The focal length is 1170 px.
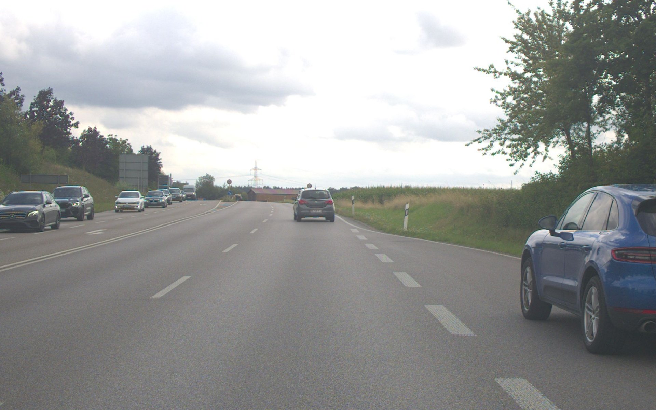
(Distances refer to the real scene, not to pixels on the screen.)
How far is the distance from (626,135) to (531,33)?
23.2 feet

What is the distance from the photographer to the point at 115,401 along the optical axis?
8.31 metres

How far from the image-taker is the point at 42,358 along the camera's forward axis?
10412 mm

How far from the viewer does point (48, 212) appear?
41.9 metres

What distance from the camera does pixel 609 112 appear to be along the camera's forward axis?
3976 centimetres

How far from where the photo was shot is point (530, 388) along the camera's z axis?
9.10 meters

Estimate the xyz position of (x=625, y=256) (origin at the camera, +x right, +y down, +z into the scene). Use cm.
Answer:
(263, 48, 1027)

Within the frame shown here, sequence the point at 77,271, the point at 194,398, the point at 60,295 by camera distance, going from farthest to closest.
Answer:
the point at 77,271
the point at 60,295
the point at 194,398

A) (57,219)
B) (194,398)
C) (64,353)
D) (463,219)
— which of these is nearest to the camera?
(194,398)

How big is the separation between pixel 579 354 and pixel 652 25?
24272 mm

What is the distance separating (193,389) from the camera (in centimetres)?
882

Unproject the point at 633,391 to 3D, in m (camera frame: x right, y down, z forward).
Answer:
(2.37, 1.45, 9.00)

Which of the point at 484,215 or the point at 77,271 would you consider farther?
the point at 484,215

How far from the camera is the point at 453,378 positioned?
9360 mm

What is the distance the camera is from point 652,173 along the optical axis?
34637 mm

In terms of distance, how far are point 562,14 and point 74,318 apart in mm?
30954

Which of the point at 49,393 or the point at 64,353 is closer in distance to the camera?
the point at 49,393

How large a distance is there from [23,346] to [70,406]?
3.22 metres

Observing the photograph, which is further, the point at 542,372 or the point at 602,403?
the point at 542,372

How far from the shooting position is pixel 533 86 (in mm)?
42663

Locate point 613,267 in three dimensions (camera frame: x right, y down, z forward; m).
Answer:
(2.63, 0.61, 10.68)

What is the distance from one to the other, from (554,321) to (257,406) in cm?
573

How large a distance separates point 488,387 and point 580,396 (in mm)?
705
